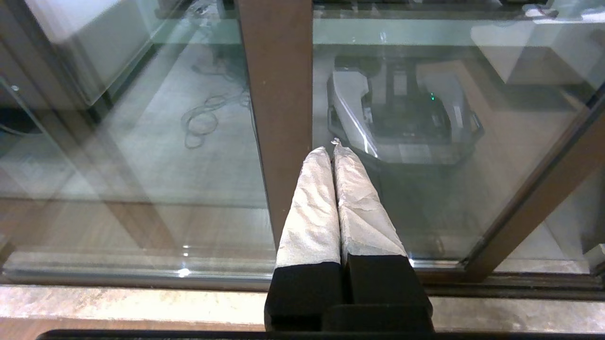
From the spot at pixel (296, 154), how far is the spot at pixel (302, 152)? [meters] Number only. 0.008
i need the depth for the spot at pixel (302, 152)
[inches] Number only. 12.6
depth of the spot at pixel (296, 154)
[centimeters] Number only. 32.4
